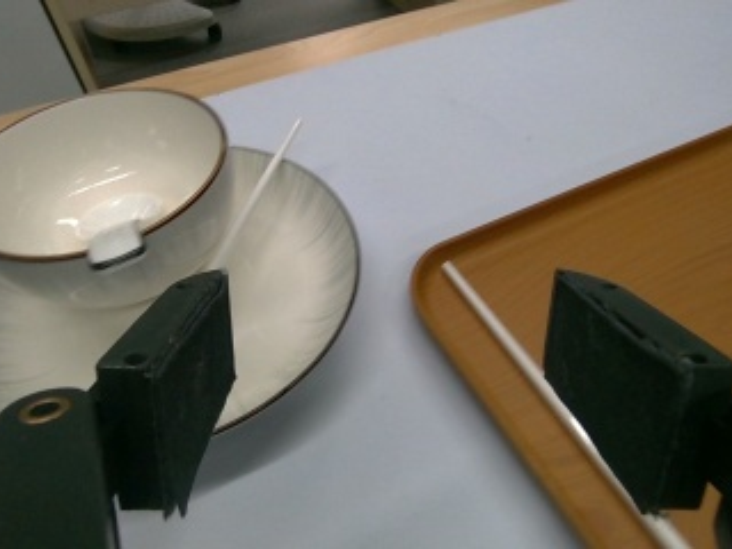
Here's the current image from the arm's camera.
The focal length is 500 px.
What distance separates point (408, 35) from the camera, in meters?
Approximately 0.457m
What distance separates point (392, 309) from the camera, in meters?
Approximately 0.242m
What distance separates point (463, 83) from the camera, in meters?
Approximately 0.380m
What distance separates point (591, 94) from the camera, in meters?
Approximately 0.370m
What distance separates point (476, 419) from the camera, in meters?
Approximately 0.207m
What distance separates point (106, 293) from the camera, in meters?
Approximately 0.188m
